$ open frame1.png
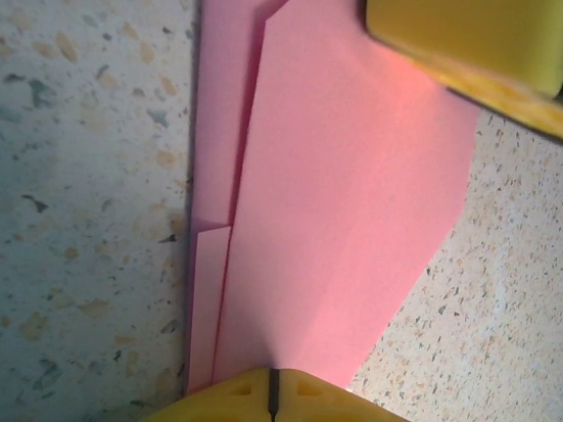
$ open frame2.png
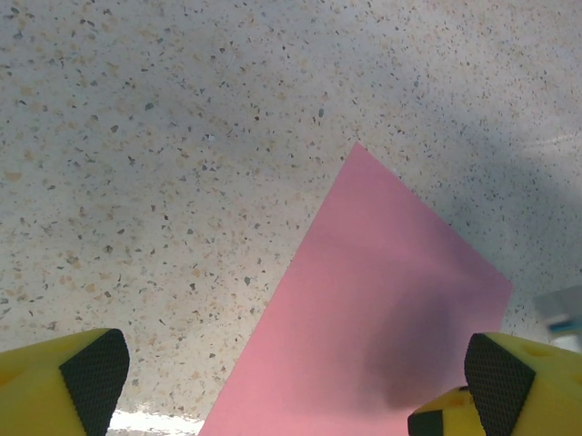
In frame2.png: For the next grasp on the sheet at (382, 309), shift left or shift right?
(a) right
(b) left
(a) right
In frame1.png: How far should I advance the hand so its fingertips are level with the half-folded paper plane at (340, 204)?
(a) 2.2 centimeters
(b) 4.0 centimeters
(a) 2.2 centimeters
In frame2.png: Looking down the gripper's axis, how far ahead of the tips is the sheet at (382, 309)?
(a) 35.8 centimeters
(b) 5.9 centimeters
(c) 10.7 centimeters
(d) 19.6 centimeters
(c) 10.7 centimeters
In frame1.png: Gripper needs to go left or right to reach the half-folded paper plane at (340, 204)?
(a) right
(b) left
(a) right
